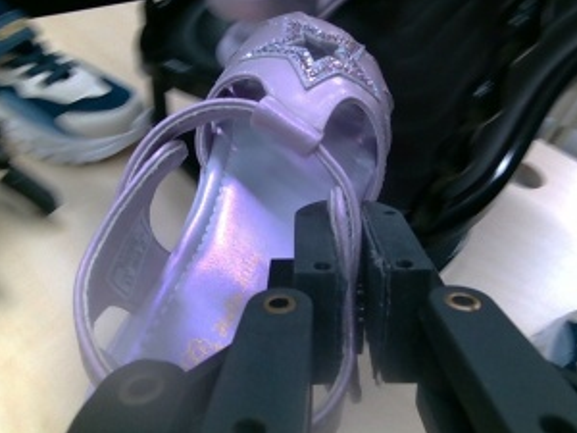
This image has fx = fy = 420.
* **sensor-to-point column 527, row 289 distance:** 0.317 meters.
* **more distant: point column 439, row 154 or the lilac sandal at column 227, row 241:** Point column 439, row 154.
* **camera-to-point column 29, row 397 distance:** 0.229 meters.
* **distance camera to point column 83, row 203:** 0.327 meters.
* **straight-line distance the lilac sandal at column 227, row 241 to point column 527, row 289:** 0.277 meters.
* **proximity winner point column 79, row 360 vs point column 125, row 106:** Point column 79, row 360.
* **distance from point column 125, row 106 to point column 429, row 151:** 0.246 meters.
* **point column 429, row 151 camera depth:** 0.221 meters.
